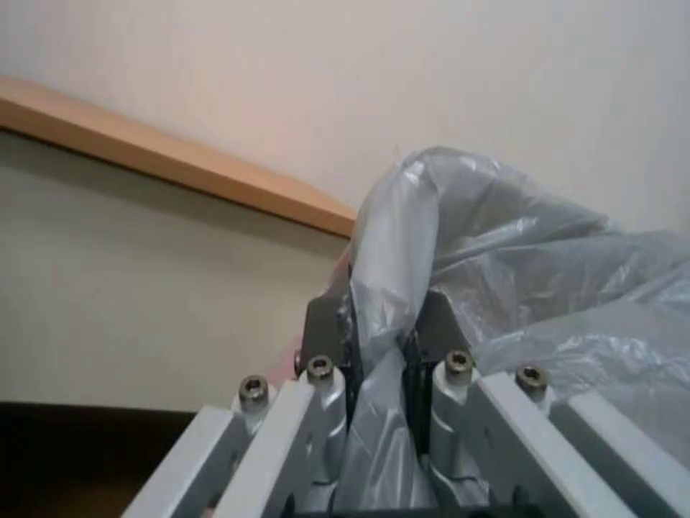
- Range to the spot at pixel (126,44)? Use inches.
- About 19.6 in.
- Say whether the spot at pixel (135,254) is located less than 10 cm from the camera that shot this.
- No
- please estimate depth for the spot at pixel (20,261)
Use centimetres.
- Its depth is about 24.3 cm.
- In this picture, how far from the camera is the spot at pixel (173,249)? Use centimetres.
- The camera is 28.0 cm from the spot at pixel (173,249).
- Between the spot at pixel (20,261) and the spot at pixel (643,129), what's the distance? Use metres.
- I get 1.002 m.
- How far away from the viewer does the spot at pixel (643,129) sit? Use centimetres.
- I'd estimate 72.0 cm.
